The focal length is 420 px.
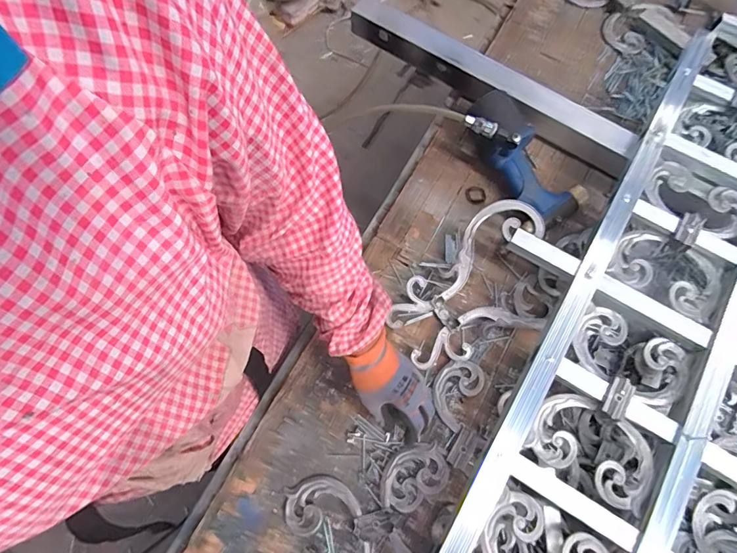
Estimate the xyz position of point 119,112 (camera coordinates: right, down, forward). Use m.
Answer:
(-0.102, -0.067, 0.175)

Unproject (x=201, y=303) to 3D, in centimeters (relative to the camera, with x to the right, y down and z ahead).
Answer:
(-10.7, 1.7, 27.2)

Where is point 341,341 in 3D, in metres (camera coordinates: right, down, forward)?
(-0.031, 0.074, 0.485)

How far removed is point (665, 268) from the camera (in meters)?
0.685

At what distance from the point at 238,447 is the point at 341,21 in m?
1.768

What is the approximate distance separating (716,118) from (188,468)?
0.957 meters

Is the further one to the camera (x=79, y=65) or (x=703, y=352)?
(x=703, y=352)

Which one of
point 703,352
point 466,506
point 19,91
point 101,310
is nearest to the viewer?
point 19,91

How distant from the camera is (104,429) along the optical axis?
0.262 meters

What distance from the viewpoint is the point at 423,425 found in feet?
1.808

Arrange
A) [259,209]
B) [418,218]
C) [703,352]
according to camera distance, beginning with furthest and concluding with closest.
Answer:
[418,218] → [703,352] → [259,209]

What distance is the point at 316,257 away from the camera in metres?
0.416

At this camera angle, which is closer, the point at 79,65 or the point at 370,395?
the point at 79,65

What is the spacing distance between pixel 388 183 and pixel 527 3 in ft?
2.642

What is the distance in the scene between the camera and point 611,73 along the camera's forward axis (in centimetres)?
80.6

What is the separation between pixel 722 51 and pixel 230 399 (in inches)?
41.77

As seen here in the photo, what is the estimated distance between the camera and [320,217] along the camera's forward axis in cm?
39.9

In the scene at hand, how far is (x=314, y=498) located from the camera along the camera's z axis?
1.914 feet

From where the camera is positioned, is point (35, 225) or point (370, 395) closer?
point (35, 225)

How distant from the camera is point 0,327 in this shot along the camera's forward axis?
17.1 cm

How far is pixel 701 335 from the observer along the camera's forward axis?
21.86 inches

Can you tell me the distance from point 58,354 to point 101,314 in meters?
0.026

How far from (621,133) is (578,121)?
0.238ft
